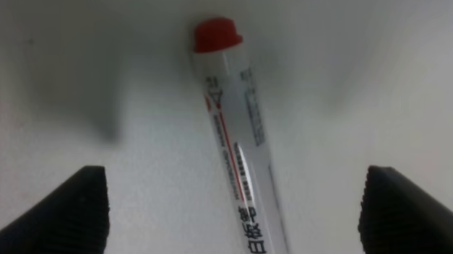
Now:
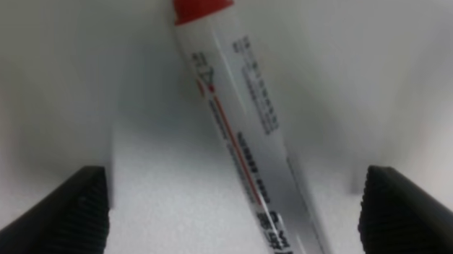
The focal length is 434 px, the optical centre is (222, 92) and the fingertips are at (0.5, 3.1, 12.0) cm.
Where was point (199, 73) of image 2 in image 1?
[209, 92]
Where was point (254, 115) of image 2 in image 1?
[249, 130]
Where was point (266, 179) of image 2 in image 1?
[251, 181]
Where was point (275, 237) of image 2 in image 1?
[251, 228]
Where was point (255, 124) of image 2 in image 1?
[249, 137]
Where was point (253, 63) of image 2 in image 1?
[253, 89]
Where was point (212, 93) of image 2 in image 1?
[218, 109]
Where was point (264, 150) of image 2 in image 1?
[253, 158]
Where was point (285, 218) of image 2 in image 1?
[261, 213]
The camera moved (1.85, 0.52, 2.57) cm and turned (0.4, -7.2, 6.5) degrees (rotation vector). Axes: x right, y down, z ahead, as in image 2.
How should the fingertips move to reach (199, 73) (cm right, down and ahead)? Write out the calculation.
Match in image 1: (209, 92)
Lens distortion: small
With the camera's turn undone = (209, 92) rotated by (-0.4, 7.2, -6.5) degrees = (264, 93)
Shift in x = 264 - 199 = 65 px
Pixels from centre = 264 - 222 = 42 px
Depth = (focal length × move right - pixels from centre × move ahead) / shift = (434 × 1.85 - 42 × 2.57) / 65 = (802.9 - 107.94) / 65 = 694.96 / 65 = 10.7 cm
Right of the camera = (x - centre x) × depth / focal length = (199 - 222) × 10.7 / 434 = -0.6 cm
Down from the camera = (y - centre y) × depth / focal length = (73 - 92) × 10.7 / 434 = -0.5 cm
From the fingertips = (right, down, depth) - fingertips = (-0.6, -0.5, 10.7) - (0.5, 3.1, 12.0) = (-1.1, -3.6, -1.3) cm
Would the fingertips close on that exact spot? no
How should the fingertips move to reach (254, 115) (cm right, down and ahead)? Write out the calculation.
Match in image 1: (249, 130)
Lens distortion: small
With the camera's turn undone = (249, 130) rotated by (-0.4, 7.2, -6.5) degrees = (309, 127)
Shift in x = 309 - 254 = 55 px
Pixels from centre = 309 - 222 = 87 px
Depth = (focal length × move right - pixels from centre × move ahead) / shift = (434 × 1.85 - 87 × 2.57) / 55 = (802.9 - 223.59) / 55 = 579.31 / 55 = 10.5 cm
Right of the camera = (x - centre x) × depth / focal length = (254 - 222) × 10.5 / 434 = 0.8 cm
Down from the camera = (y - centre y) × depth / focal length = (115 - 92) × 10.5 / 434 = 0.6 cm
From the fingertips = (right, down, depth) - fingertips = (0.8, 0.6, 10.5) - (0.5, 3.1, 12.0) = (0.3, -2.5, -1.5) cm
Would the fingertips close on that exact spot? no
